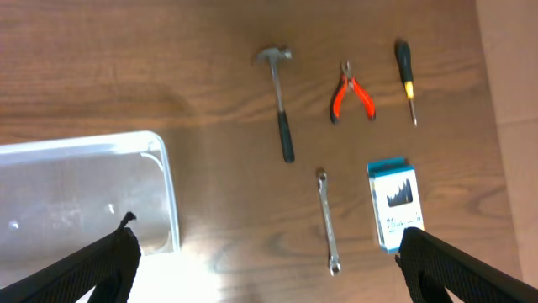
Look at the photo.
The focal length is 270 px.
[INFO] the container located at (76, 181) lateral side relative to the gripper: left
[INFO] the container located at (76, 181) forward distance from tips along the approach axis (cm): 25
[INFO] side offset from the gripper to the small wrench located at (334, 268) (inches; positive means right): 4
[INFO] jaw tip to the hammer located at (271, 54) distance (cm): 39
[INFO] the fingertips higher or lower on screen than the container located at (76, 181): lower
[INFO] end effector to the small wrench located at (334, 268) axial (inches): 10
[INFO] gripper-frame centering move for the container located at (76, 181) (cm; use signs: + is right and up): (-27, -13)
